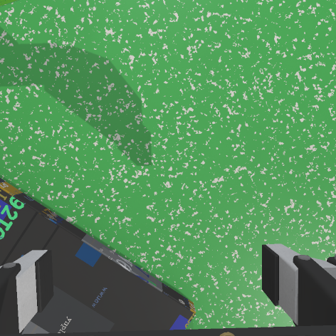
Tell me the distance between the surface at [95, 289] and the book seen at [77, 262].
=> 2.3 centimeters
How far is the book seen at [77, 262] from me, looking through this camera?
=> 19.5 centimeters
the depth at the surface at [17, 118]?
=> 20.3 centimeters
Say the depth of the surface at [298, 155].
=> 21.8 centimeters
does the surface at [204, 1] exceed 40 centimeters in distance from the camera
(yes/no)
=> No
